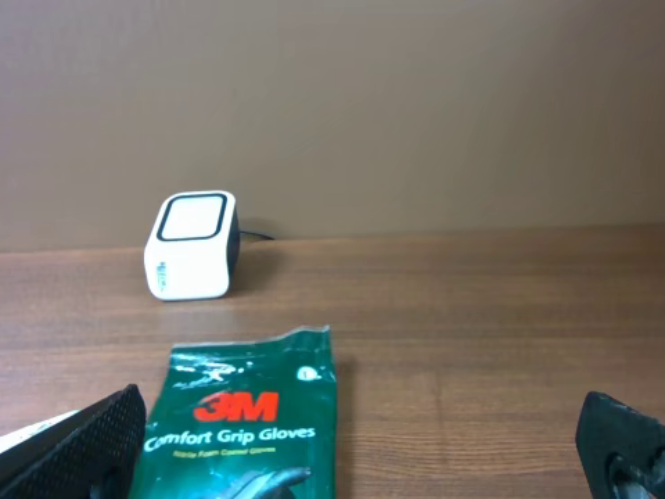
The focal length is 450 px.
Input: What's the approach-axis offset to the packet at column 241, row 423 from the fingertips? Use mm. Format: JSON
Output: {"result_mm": 158}
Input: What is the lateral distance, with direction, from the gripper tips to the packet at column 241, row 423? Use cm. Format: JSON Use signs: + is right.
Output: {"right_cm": -8.3}
